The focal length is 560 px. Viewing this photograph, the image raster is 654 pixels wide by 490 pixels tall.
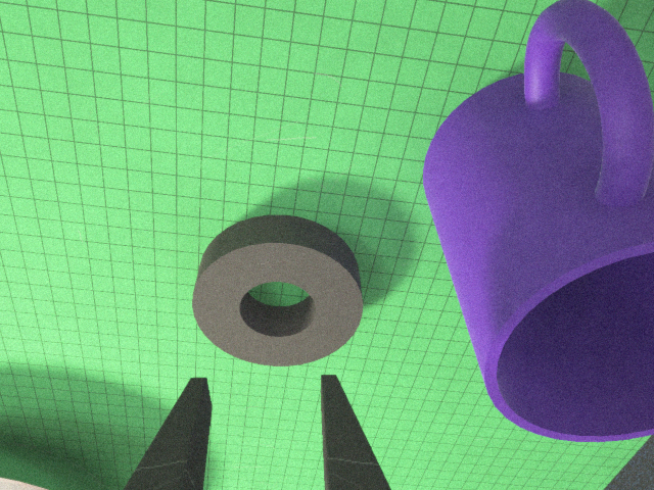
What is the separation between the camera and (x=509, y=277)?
0.137m

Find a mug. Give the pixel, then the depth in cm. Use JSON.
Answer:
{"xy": [566, 226], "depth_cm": 13.3}

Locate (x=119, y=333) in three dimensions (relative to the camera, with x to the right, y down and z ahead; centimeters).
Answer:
(-10.1, 4.3, 26.6)

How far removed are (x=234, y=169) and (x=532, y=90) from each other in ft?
0.353

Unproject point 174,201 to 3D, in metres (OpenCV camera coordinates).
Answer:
(-0.061, -0.017, 0.221)

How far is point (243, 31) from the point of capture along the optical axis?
18.2 cm

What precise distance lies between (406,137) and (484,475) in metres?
0.241

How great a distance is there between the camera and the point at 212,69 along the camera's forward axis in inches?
7.45

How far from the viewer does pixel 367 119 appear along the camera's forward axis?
0.203 m

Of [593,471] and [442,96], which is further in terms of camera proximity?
[593,471]

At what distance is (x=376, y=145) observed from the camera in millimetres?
209

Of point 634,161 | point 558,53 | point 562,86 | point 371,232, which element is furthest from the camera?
point 371,232

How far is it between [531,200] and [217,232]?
13.0cm

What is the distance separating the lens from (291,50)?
0.611 ft

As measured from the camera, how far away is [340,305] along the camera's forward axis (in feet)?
0.763

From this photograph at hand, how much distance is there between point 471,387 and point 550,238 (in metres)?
0.183

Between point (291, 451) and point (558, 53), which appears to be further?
point (291, 451)

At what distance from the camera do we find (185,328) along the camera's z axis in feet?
0.870
